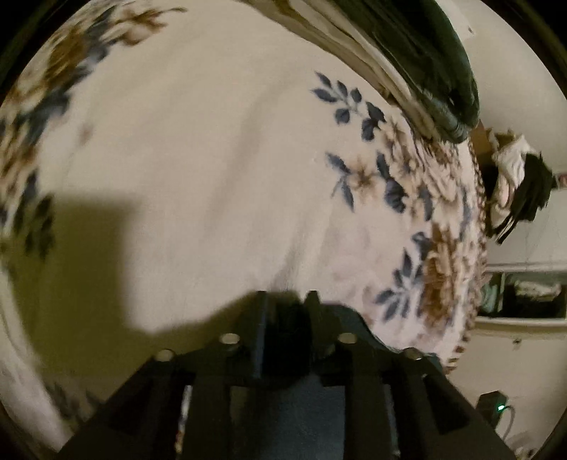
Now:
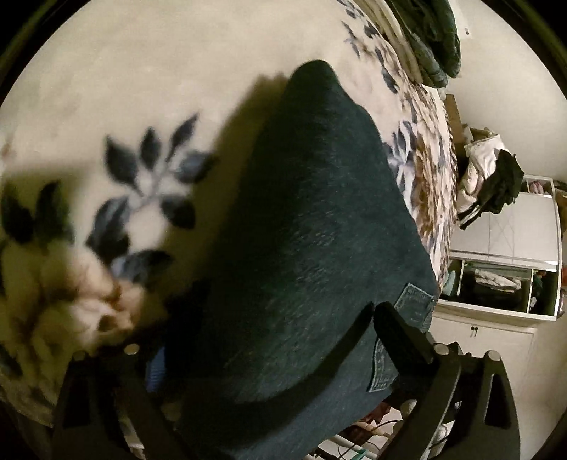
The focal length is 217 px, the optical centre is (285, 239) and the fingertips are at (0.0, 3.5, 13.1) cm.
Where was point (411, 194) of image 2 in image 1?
[418, 308]
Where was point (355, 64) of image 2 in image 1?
[346, 224]
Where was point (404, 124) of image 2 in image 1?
[412, 241]
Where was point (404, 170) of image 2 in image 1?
[408, 295]
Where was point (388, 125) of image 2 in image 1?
[388, 267]
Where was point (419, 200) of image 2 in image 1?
[429, 302]
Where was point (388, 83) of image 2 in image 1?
[393, 203]
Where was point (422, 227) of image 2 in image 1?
[432, 321]
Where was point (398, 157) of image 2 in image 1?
[401, 289]
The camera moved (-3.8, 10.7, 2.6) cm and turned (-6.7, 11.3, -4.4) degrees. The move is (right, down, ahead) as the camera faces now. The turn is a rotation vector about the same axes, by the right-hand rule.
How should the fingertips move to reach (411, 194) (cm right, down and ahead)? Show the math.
In image 1: (418, 308)
Lens distortion: too large to triangulate
Depth by eye ≈ 19.9 cm
Right of the camera ≈ 13.4 cm
Down from the camera ≈ -4.7 cm
Offset = (right, down, depth) − fingertips = (13.4, -4.7, 19.9) − (0.0, 3.5, 13.1) = (13.4, -8.2, 6.8) cm
Between the fingers? no
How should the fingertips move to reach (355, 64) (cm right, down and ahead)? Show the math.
In image 1: (346, 224)
Lens distortion: too large to triangulate
Depth by eye ≈ 11.7 cm
Right of the camera ≈ 5.3 cm
Down from the camera ≈ -13.1 cm
Offset = (right, down, depth) − fingertips = (5.3, -13.1, 11.7) − (0.0, 3.5, 13.1) = (5.3, -16.6, -1.4) cm
Between the fingers? no
